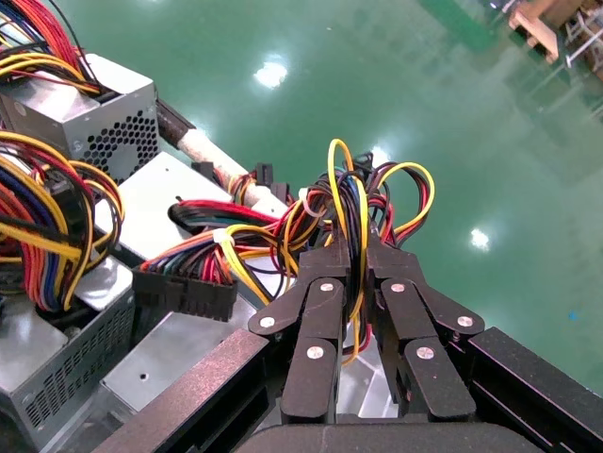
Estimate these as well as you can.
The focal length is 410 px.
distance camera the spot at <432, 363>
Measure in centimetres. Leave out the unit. 8.2
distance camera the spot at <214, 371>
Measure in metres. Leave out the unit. 0.087
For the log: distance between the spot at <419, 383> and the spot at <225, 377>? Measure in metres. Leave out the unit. 0.039
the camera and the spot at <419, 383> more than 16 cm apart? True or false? False
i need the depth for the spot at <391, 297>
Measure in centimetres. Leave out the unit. 10.7
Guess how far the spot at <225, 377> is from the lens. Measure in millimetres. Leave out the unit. 85
